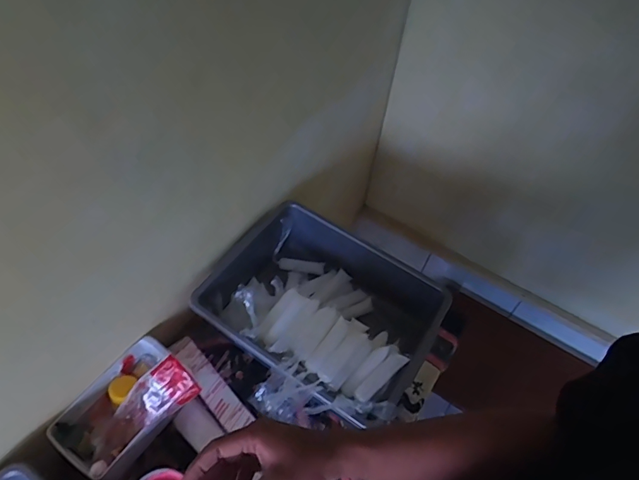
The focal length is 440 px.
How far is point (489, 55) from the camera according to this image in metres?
0.83

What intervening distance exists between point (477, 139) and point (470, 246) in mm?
368

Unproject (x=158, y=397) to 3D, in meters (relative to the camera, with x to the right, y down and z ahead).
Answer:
(-0.238, 0.232, 0.645)

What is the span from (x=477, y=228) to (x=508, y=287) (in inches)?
8.25

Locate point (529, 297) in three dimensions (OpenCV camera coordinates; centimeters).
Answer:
(61.3, 16.9, 127.8)

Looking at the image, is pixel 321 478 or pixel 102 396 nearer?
pixel 321 478

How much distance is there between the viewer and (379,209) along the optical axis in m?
1.44

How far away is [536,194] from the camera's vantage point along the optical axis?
1.06 meters

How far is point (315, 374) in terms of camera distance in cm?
68.5

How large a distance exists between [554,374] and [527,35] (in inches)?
32.98

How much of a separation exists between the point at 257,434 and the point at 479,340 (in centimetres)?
83.2

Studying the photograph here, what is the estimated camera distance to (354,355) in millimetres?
712

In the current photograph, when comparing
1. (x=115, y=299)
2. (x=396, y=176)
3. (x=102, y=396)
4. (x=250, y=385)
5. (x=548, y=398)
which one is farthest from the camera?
(x=396, y=176)

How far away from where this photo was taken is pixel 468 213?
50.45 inches

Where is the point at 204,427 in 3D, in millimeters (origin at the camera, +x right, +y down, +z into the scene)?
(-189, 309, 719)

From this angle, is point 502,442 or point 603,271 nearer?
point 502,442

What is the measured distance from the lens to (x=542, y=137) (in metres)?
0.88

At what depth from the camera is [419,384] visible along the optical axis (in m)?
0.81

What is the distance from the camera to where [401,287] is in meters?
0.85

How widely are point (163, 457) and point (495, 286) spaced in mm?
992

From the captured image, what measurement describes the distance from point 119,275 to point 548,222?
1009 millimetres

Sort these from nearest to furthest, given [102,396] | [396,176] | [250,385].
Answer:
[102,396], [250,385], [396,176]

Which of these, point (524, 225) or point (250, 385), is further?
point (524, 225)
